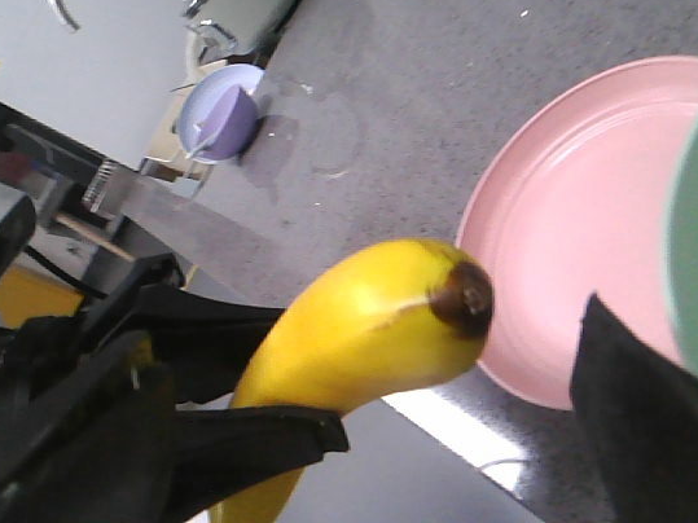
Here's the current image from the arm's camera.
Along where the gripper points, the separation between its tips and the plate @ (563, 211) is 256 millimeters.
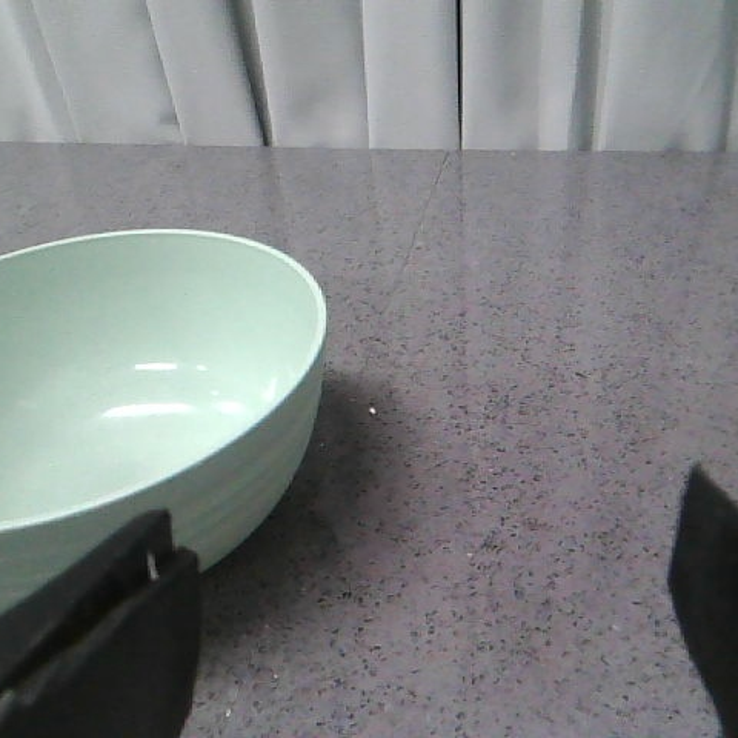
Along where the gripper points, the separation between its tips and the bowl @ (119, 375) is 260 millimeters.
